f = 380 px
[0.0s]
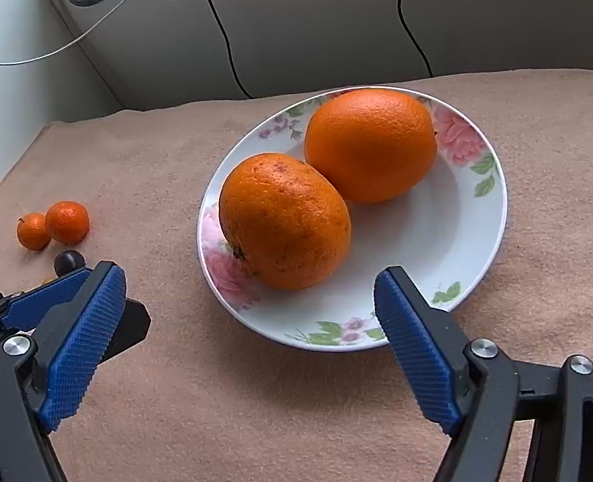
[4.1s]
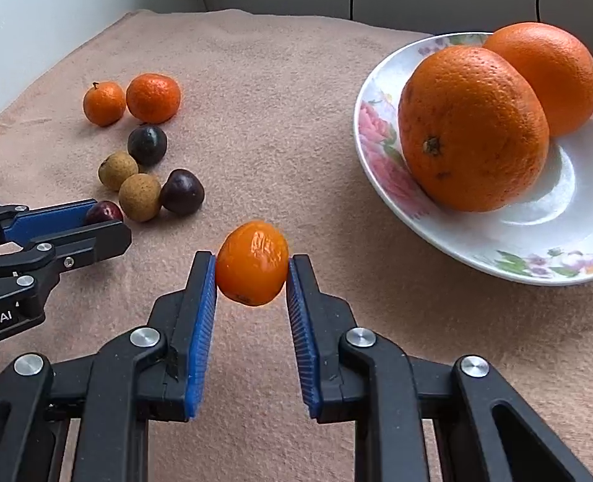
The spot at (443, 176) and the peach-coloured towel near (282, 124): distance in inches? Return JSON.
{"answer_in": 4.8}
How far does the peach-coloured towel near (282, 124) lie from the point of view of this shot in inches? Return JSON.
{"answer_in": 9.1}
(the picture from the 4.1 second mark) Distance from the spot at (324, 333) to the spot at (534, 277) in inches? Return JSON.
{"answer_in": 3.5}
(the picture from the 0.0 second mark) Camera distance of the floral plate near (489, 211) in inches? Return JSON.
{"answer_in": 7.0}
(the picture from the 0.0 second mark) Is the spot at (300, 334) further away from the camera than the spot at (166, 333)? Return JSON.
{"answer": false}
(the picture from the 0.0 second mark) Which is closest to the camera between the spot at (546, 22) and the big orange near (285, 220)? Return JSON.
{"answer": "big orange near (285, 220)"}
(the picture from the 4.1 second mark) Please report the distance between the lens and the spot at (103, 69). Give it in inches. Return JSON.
{"answer_in": 12.8}
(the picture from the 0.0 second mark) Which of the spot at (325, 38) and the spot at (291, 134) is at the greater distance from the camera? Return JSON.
{"answer": "spot at (325, 38)"}
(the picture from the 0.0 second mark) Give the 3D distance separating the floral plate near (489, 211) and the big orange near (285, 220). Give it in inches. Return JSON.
{"answer_in": 4.2}
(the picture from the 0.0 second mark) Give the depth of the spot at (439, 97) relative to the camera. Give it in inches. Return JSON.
{"answer_in": 10.4}
